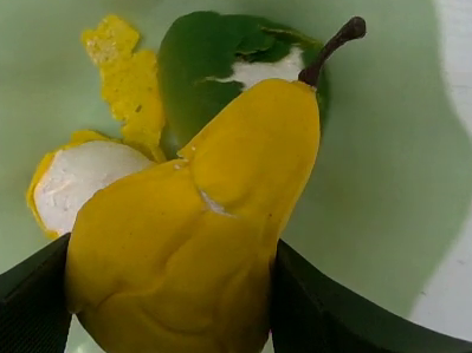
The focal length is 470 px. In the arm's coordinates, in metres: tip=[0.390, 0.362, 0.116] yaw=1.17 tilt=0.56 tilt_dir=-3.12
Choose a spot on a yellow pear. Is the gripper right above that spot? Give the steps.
Yellow pear: at (192, 242)
Spot straight below the gripper: (172, 241)
Error right in the picture ≈ 0.015 m
Error up in the picture ≈ 0.018 m
Picture right, in the arm's axes = (cos(yaw), sin(yaw)) = (cos(1.17), sin(1.17)) = (0.390, 0.921)
Picture up, in the arm's axes = (-sin(yaw), cos(yaw)) = (-0.921, 0.390)
Move = error right × picture right + error up × picture up = 0.015 × (0.390, 0.921) + 0.018 × (-0.921, 0.390) = (-0.011, 0.021) m
New position = tip + move = (0.390, 0.362) + (-0.011, 0.021) = (0.379, 0.383) m
Length of the move = √((-0.011)² + 0.021²) = 0.024 m
Lined up (within 0.02 m)? 0.024 ≥ 0.02, so no
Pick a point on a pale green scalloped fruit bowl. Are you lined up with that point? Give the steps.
Pale green scalloped fruit bowl: at (381, 196)
Spot straight below the gripper: (172, 241)
Error right in the picture ≈ 0.071 m
Error up in the picture ≈ -0.001 m
Picture right, in the arm's axes = (cos(yaw), sin(yaw)) = (cos(1.17), sin(1.17)) = (0.390, 0.921)
Picture up, in the arm's axes = (-sin(yaw), cos(yaw)) = (-0.921, 0.390)
Move = error right × picture right + error up × picture up = 0.071 × (0.390, 0.921) + (-0.001) × (-0.921, 0.390) = (0.029, 0.065) m
New position = tip + move = (0.390, 0.362) + (0.029, 0.065) = (0.419, 0.427) m
Length of the move = √(0.029² + 0.065²) = 0.071 m
Lined up (within 0.02 m)? 0.071 ≥ 0.02, so no
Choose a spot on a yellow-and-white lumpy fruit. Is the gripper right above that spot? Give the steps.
Yellow-and-white lumpy fruit: at (76, 180)
Spot straight below the gripper: (172, 241)
Error right in the picture ≈ -0.058 m
Error up in the picture ≈ -0.002 m
Picture right, in the arm's axes = (cos(yaw), sin(yaw)) = (cos(1.17), sin(1.17)) = (0.390, 0.921)
Picture up, in the arm's axes = (-sin(yaw), cos(yaw)) = (-0.921, 0.390)
Move = error right × picture right + error up × picture up = -0.058 × (0.390, 0.921) + (-0.002) × (-0.921, 0.390) = (-0.021, -0.054) m
New position = tip + move = (0.390, 0.362) + (-0.021, -0.054) = (0.369, 0.308) m
Length of the move = √((-0.021)² + (-0.054)²) = 0.058 m
Lined up (within 0.02 m)? 0.058 ≥ 0.02, so no
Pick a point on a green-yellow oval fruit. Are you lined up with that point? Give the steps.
Green-yellow oval fruit: at (209, 59)
Spot straight below the gripper: (172, 241)
Error right in the picture ≈ 0.001 m
Error up in the picture ≈ 0.052 m
Picture right, in the arm's axes = (cos(yaw), sin(yaw)) = (cos(1.17), sin(1.17)) = (0.390, 0.921)
Picture up, in the arm's axes = (-sin(yaw), cos(yaw)) = (-0.921, 0.390)
Move = error right × picture right + error up × picture up = 0.001 × (0.390, 0.921) + 0.052 × (-0.921, 0.390) = (-0.048, 0.021) m
New position = tip + move = (0.390, 0.362) + (-0.048, 0.021) = (0.342, 0.383) m
Length of the move = √((-0.048)² + 0.021²) = 0.052 m
Lined up (within 0.02 m)? 0.052 ≥ 0.02, so no
